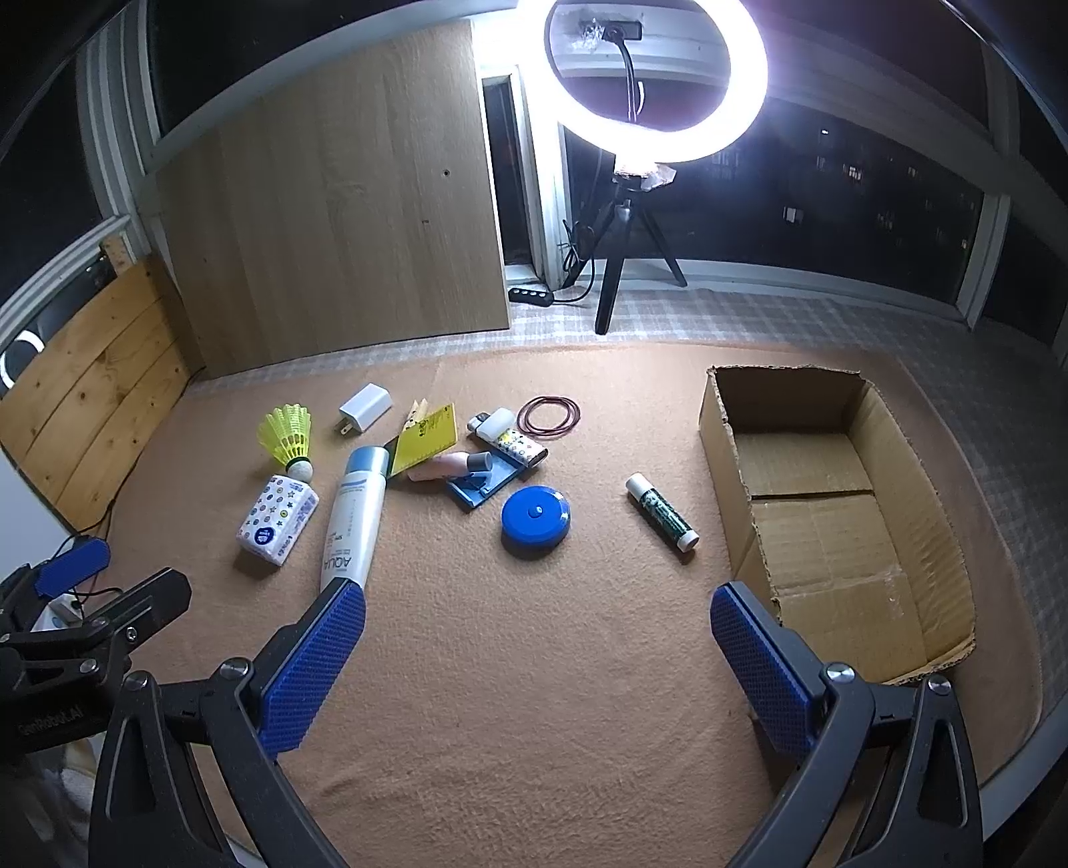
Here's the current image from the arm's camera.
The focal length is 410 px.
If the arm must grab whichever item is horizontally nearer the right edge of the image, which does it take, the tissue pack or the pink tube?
the pink tube

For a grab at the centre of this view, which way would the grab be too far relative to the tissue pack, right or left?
right

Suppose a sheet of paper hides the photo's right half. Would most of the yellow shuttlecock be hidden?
no

